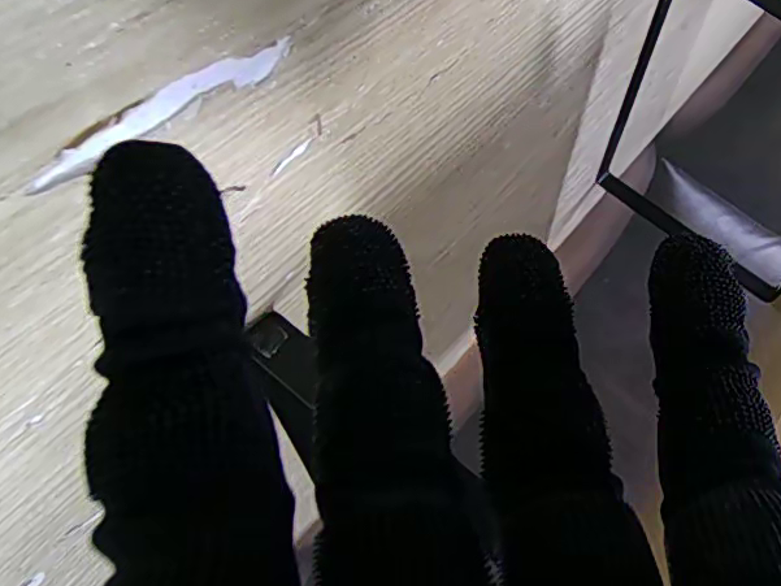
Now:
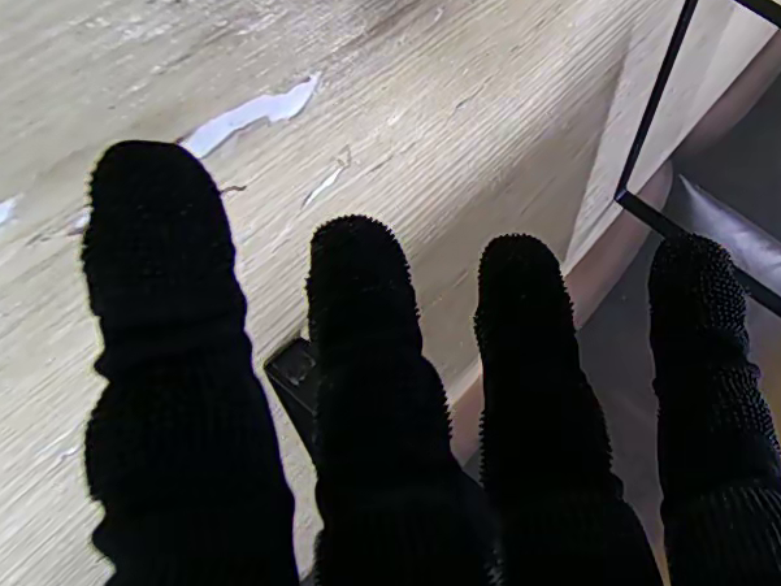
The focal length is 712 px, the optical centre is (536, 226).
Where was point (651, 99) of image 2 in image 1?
[632, 81]
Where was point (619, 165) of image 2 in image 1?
[600, 147]
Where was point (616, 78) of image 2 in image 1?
[596, 57]
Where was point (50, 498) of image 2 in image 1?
[15, 467]
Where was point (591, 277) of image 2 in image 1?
[576, 260]
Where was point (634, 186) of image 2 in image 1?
[617, 169]
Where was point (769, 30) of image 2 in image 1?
[755, 13]
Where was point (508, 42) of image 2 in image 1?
[484, 14]
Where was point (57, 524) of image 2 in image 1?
[24, 494]
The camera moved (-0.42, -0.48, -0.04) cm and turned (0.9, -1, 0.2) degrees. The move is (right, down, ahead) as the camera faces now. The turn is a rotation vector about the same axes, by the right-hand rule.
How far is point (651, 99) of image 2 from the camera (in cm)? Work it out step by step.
In image 1: (632, 81)
Lens distortion: small
Without the rotation = (632, 81) rotated by (-0.9, 1, -0.2) degrees = (644, 92)
Disparity in x = 644 - 651 = -7 px, too small to triangulate
Depth by eye ≈ 44.3 cm
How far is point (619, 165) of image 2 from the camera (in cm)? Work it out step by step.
In image 1: (600, 147)
Lens distortion: small
Without the rotation = (600, 147) rotated by (-0.9, 1, -0.2) degrees = (612, 158)
Disparity in x = 612 - 619 = -7 px, too small to triangulate
Depth by eye ≈ 47.8 cm
